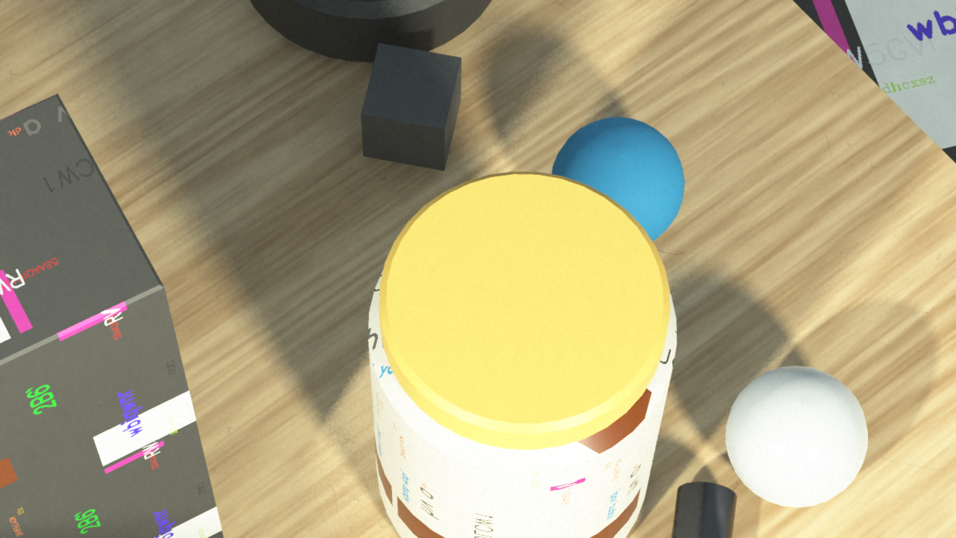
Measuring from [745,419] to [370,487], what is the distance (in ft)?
0.387

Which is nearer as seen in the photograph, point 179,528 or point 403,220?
point 179,528

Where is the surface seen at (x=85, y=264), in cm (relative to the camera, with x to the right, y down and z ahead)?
(-9.1, -0.1, 54.5)

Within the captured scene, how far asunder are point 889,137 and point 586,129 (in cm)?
11.1

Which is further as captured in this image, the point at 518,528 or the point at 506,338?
the point at 518,528

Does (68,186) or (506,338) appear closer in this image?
(68,186)

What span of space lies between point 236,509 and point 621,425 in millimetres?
154

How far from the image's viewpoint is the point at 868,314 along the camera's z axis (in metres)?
0.759

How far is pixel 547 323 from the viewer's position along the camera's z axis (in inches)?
24.37

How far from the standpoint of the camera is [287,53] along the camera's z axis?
80.0 centimetres

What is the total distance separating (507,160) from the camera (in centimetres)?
78.3

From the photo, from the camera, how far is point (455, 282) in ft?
2.047

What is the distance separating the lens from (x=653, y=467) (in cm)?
73.4

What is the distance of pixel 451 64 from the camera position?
30.18 inches

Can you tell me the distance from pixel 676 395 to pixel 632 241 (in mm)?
126

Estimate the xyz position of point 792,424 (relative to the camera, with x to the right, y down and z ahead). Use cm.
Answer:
(9.3, 4.6, 69.6)

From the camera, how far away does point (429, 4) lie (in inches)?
30.39
